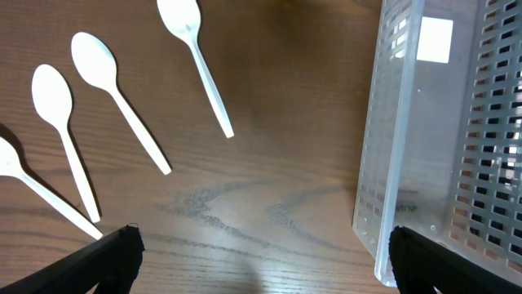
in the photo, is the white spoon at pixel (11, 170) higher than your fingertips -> Yes.
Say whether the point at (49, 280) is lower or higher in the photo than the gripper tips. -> Lower.
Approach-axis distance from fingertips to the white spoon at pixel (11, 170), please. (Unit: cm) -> About 15.7 cm.
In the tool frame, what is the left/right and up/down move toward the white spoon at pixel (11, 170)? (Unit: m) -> Left: 0.254 m, down: 0.066 m.
